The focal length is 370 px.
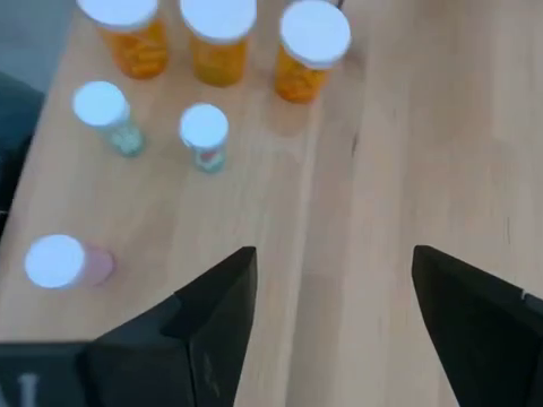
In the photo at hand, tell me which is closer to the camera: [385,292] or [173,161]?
[173,161]

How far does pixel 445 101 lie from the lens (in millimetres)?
357

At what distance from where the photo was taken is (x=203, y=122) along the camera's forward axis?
213 mm

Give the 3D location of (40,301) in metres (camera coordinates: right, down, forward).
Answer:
(-0.145, 0.062, 0.243)

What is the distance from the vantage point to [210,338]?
7.1 cm

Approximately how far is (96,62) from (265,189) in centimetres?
15.4

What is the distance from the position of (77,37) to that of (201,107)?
0.454 feet

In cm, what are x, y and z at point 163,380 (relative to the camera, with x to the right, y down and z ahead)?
(-1.5, 2.4, 5.2)

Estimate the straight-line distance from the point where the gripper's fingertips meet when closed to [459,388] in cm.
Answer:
4.4

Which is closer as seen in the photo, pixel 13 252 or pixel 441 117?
pixel 13 252

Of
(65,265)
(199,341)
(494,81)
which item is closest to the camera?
(199,341)

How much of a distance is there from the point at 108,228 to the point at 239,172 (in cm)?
9.7

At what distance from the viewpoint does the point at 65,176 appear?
0.851 feet

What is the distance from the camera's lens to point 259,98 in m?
0.288

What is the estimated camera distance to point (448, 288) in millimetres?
81

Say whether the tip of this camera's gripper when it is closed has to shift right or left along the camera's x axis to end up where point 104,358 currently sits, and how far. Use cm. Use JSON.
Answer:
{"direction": "left", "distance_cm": 3.7}

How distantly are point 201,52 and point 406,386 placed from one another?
304mm

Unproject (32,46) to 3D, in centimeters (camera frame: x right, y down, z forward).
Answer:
(-71.3, -46.9, 114.6)

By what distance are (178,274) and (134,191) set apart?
0.065 m

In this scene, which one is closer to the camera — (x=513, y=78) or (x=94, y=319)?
(x=94, y=319)

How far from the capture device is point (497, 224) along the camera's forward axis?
1.102 feet

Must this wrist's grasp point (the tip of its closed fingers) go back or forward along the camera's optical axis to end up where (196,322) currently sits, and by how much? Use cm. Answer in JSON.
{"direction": "back", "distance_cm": 4.4}

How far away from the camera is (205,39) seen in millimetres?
223

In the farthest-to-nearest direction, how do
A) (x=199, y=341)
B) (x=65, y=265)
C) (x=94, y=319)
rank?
(x=94, y=319), (x=65, y=265), (x=199, y=341)

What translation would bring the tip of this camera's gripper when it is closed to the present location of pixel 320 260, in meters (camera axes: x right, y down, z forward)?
(0.023, 0.031, 0.204)

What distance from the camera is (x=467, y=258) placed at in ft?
1.069

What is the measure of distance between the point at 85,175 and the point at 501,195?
364 mm
